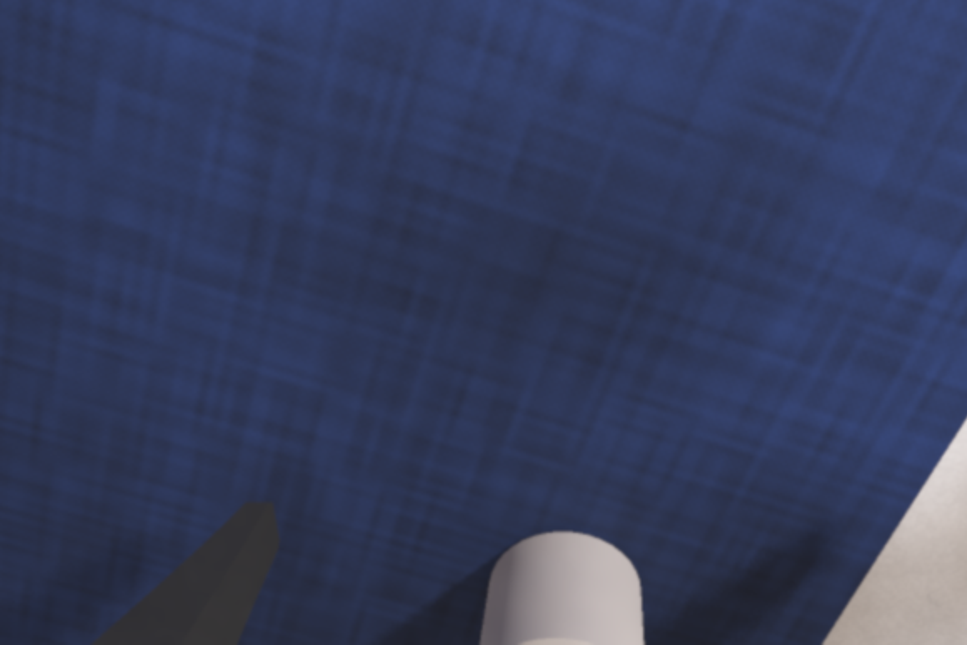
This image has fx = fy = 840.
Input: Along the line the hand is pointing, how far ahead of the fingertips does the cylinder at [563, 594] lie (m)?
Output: Approximately 0.009 m.
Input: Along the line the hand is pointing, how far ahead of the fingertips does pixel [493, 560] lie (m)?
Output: Approximately 0.024 m.
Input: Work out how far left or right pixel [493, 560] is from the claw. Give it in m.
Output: 0.026 m to the left, roughly.
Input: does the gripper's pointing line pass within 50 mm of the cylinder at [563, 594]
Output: yes
